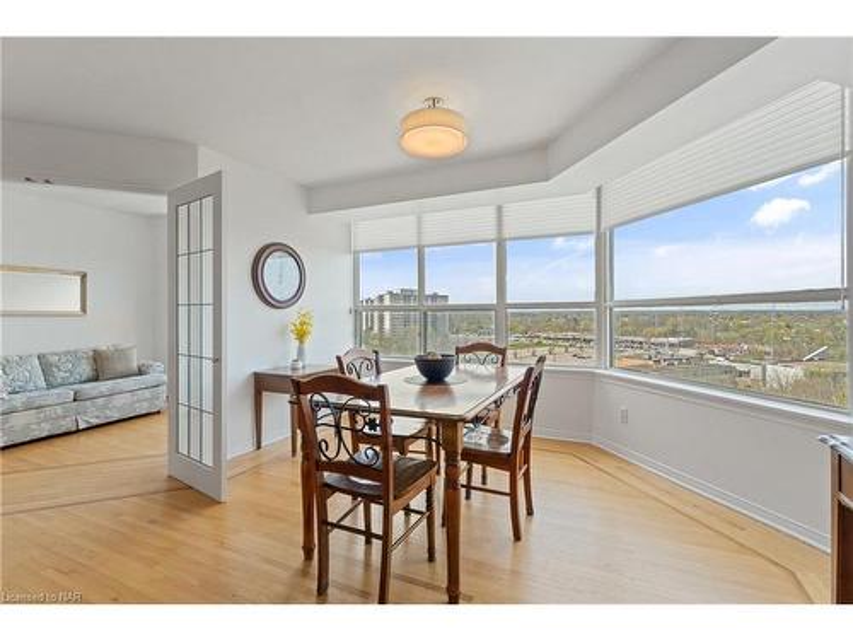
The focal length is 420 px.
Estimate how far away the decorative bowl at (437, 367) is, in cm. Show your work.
Endpoints: (414, 363), (455, 363)
True size ~ 23.4 cm
Apparent size = 455 - 414 = 41 px
Distance from the camera = focal length * true size / apparent size = 420 * 23.4 / 41 = 239.7 cm
